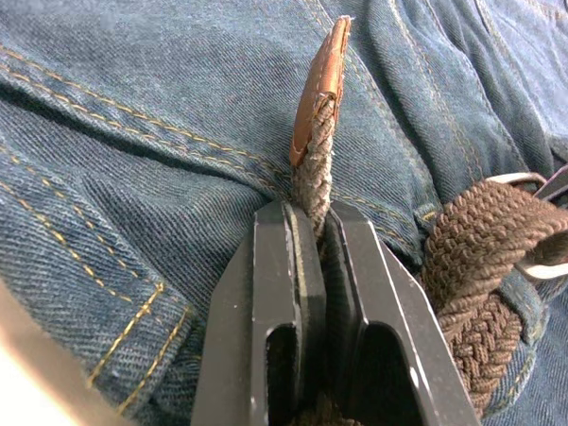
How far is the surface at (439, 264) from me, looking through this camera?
10 centimeters or so.

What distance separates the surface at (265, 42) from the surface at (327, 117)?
They're about 6 centimeters apart.

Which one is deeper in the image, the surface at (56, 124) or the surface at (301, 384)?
The surface at (56, 124) is further.

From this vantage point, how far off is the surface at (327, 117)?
About 8 centimeters from the camera.

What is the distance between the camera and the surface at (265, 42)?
Close to 12 centimeters.

